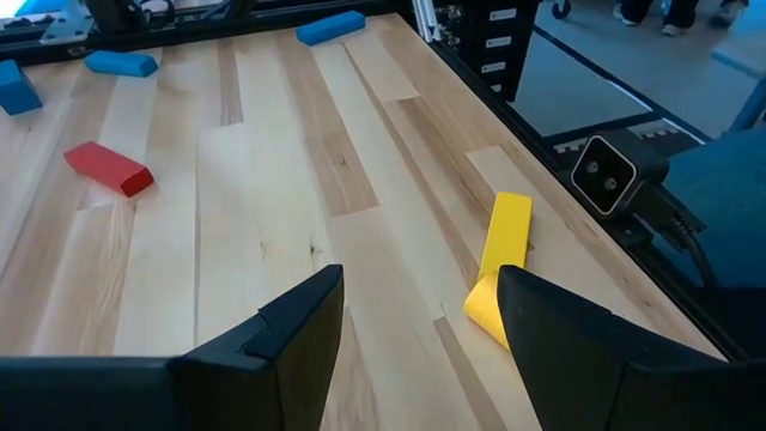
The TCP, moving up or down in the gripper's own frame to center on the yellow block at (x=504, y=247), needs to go 43 mm down.
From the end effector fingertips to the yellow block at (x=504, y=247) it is 146 mm.
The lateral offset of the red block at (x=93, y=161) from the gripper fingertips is 248 mm to the left.
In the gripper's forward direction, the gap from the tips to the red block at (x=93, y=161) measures 211 mm.
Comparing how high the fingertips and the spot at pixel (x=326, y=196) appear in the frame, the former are lower.
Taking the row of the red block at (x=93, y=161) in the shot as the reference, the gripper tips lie below it.
